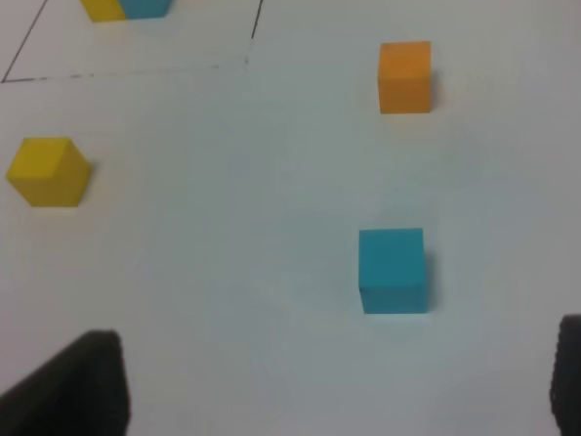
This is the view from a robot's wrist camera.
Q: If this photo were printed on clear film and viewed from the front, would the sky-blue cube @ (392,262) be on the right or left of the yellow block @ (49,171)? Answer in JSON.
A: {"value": "right"}
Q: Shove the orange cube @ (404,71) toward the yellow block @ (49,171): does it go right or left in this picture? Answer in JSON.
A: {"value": "left"}
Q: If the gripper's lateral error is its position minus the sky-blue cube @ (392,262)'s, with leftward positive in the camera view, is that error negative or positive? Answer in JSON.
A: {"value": "positive"}
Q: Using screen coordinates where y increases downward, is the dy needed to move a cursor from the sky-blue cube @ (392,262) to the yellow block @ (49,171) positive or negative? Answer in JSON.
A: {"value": "negative"}
